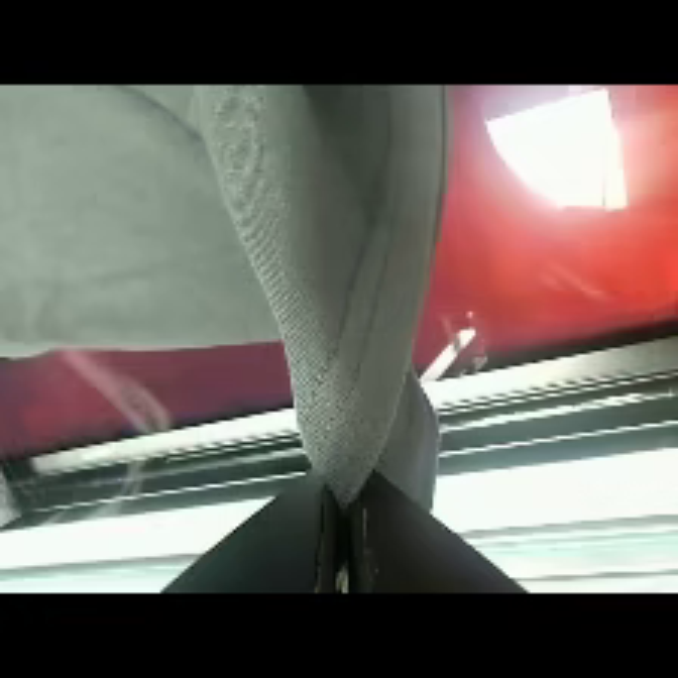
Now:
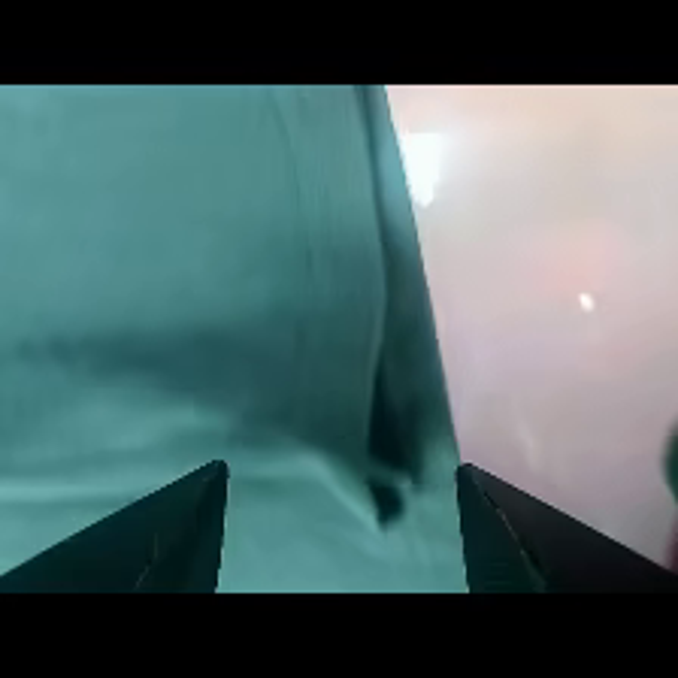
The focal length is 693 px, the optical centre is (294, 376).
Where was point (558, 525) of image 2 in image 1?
on the gripper
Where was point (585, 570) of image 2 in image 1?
on the gripper
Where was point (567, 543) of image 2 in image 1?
on the gripper
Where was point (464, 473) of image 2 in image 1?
on the gripper
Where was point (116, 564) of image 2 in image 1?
on the gripper
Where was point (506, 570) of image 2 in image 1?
on the gripper
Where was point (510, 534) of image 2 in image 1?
on the gripper
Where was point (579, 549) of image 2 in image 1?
on the gripper
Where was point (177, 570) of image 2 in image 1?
on the gripper
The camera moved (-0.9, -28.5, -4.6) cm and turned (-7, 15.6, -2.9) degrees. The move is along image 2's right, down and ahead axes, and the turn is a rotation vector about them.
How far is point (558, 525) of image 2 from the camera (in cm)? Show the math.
In image 1: it moves with the camera, so can't triangulate
Depth by eye ≈ 12.4 cm
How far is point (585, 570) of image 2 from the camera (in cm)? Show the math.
In image 1: it moves with the camera, so can't triangulate
Depth by eye ≈ 10.5 cm
